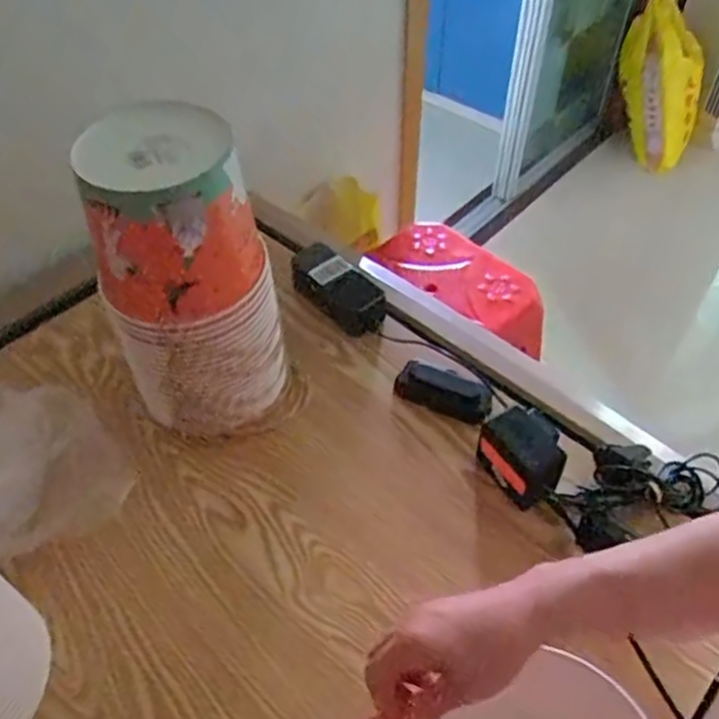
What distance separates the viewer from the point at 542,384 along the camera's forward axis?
776 mm

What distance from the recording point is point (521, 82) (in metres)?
2.064

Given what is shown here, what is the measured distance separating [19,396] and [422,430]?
1.421 feet

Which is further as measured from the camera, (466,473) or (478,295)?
(478,295)

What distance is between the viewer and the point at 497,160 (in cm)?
234.4

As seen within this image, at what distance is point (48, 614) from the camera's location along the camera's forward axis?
61.0 cm

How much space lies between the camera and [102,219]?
539 millimetres

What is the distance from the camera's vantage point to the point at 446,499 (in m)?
0.697

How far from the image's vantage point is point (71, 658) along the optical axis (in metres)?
0.590

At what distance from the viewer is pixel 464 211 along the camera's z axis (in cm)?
252.4

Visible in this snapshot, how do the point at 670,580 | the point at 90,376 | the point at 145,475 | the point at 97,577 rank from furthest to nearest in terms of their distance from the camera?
the point at 90,376
the point at 145,475
the point at 97,577
the point at 670,580

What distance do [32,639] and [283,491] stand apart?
25.7cm

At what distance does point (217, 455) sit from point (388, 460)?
0.183 metres

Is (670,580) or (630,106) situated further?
(630,106)

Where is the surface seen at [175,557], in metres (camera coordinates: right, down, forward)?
(-0.176, 0.189, 0.649)

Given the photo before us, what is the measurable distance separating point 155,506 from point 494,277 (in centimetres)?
67.9

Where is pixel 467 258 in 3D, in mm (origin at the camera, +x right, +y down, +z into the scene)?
(183, -171, 1150)

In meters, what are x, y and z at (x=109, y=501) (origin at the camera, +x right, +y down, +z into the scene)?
(-0.249, 0.141, 0.676)

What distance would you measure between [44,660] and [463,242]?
0.866m

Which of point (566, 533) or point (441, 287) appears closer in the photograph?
point (566, 533)

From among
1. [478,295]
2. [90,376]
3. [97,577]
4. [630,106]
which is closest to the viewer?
[97,577]

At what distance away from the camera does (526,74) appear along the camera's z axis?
6.691ft

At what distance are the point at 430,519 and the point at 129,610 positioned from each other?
0.296 metres
